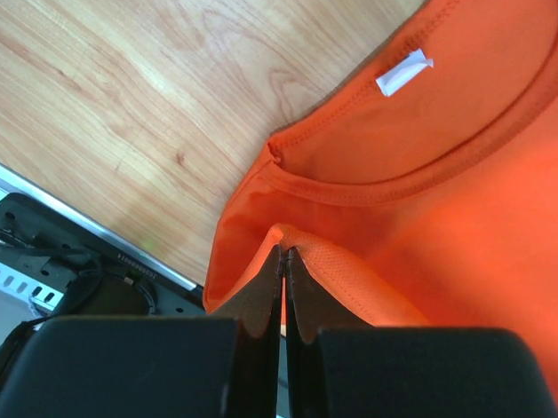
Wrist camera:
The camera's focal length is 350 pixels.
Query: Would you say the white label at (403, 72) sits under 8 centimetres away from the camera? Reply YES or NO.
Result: NO
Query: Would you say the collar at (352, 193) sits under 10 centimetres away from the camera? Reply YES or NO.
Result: NO
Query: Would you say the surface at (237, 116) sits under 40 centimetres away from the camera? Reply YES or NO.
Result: YES
